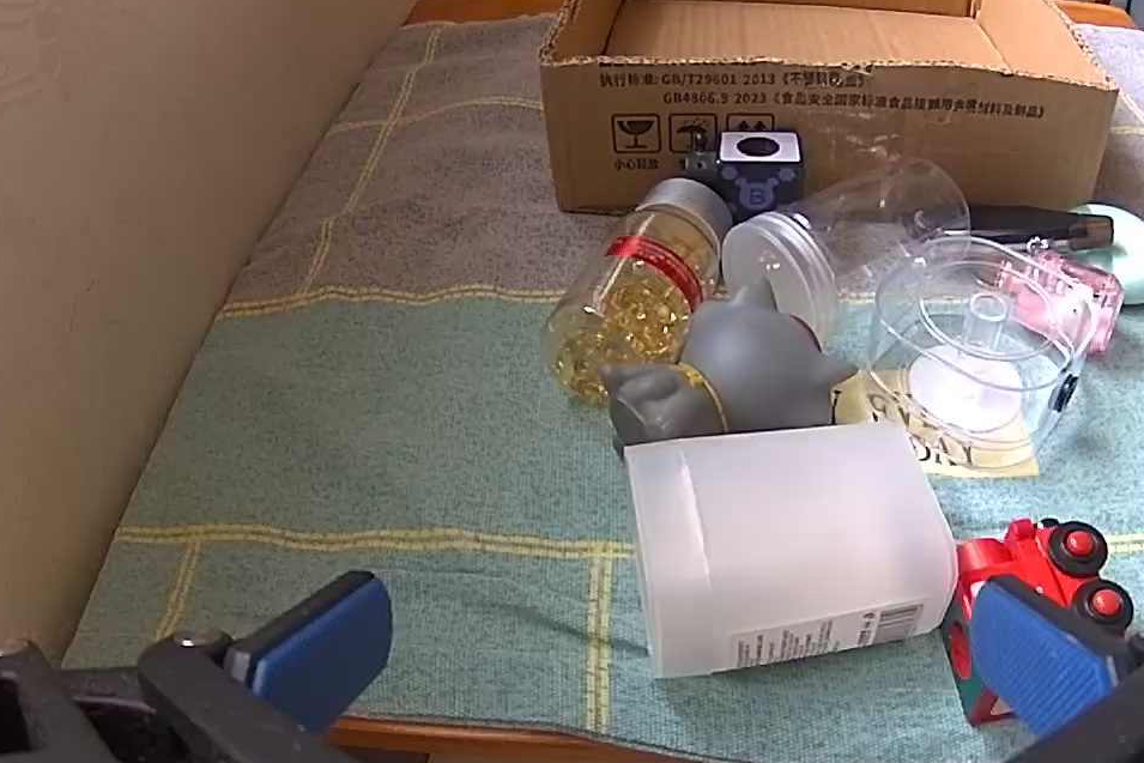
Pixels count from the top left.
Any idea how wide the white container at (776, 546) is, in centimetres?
8 centimetres
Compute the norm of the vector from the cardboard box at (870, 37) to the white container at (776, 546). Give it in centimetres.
41 centimetres
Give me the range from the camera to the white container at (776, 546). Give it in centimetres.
23 centimetres
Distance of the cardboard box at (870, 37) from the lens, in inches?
21 inches
